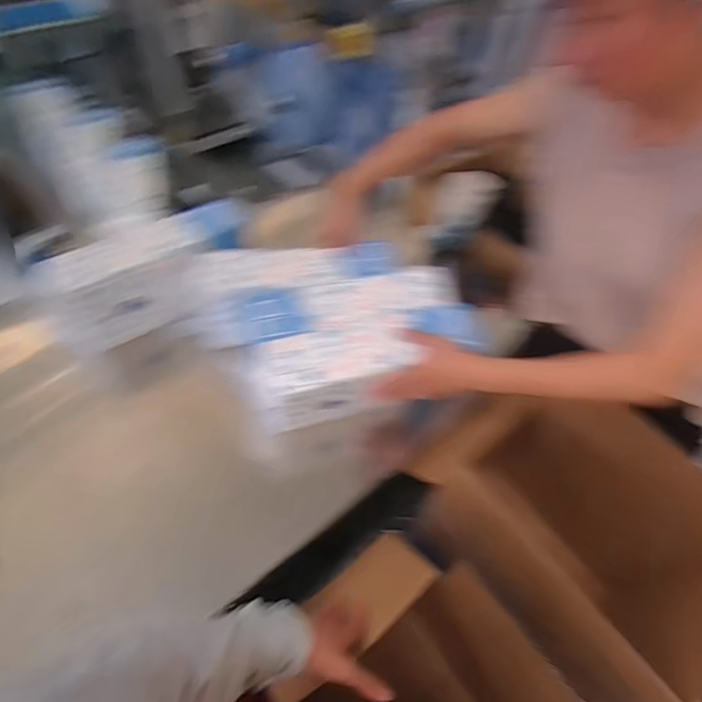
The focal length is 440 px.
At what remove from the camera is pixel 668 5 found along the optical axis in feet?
1.202

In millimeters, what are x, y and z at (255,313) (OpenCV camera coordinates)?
(-147, -57, 685)

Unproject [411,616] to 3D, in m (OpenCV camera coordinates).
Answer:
(0.117, 0.511, 0.854)

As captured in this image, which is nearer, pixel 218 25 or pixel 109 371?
pixel 109 371

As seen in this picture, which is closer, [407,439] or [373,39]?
[407,439]

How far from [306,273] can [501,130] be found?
15.61 inches

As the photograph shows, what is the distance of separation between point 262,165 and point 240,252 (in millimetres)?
1747

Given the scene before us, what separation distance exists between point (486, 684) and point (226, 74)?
7.665 feet

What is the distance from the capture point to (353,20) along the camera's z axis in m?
1.289

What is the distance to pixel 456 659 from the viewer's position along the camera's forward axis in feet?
2.657

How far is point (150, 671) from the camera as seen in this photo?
0.329 metres

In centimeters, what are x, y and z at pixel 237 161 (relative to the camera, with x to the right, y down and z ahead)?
(-56.4, -94.3, 220.4)

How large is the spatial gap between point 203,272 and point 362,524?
54.6 cm

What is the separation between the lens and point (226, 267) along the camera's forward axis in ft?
2.334

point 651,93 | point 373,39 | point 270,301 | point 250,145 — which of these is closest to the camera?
point 651,93

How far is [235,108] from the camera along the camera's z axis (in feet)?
7.034

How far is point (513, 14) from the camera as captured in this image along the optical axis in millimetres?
1050

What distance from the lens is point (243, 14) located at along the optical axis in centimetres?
189.1

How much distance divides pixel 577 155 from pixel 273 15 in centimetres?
187.4

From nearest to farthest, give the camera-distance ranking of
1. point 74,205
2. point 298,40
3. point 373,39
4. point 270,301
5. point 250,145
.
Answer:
point 270,301
point 74,205
point 373,39
point 298,40
point 250,145

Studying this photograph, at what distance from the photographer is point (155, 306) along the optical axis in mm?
768

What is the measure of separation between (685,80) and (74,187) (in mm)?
1004
